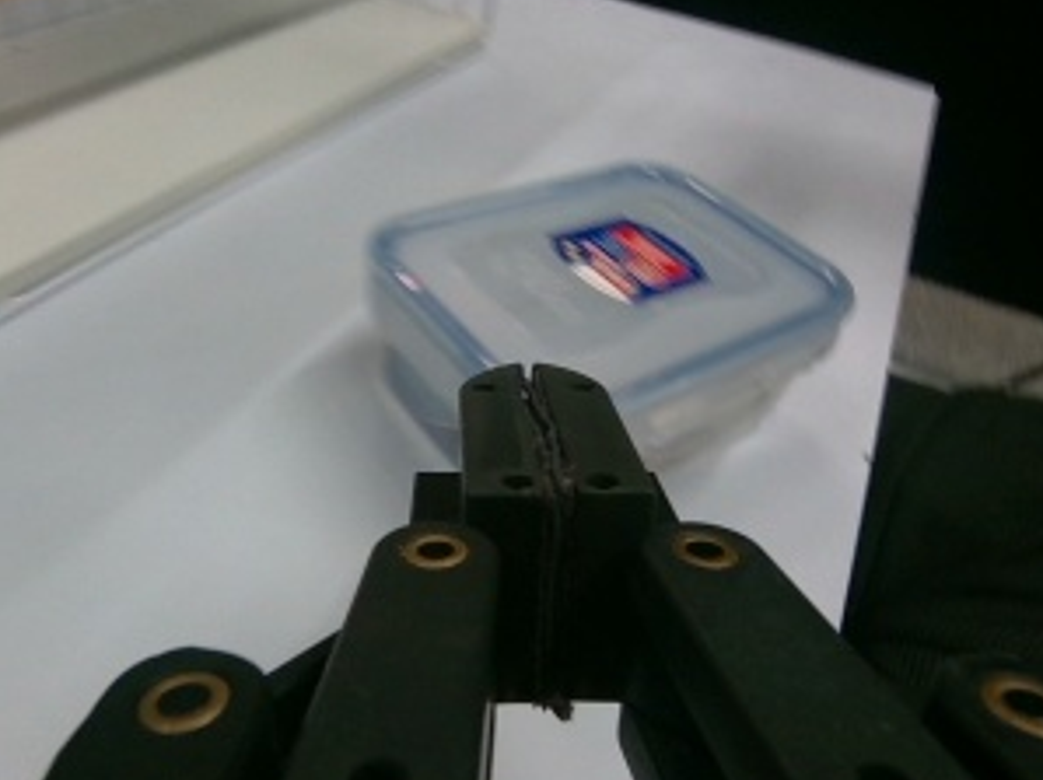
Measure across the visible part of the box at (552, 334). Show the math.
Real size ≈ 13.9 cm
Edge pixels: (385, 372), (839, 271)
Size in the image = √((839 - 385)² + (372 - 271)²) = 465 px
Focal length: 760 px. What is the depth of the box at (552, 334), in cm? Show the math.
Distance from the camera = focal length · real size / size in the image = 760 · 13.9 / 465 = 22.7 cm
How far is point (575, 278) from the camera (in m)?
0.209
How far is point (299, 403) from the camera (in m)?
0.231
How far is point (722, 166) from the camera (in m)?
0.382
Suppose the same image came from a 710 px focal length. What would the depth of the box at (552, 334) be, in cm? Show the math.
Distance from the camera = focal length · real size / size in the image = 710 · 13.9 / 465 = 21.2 cm
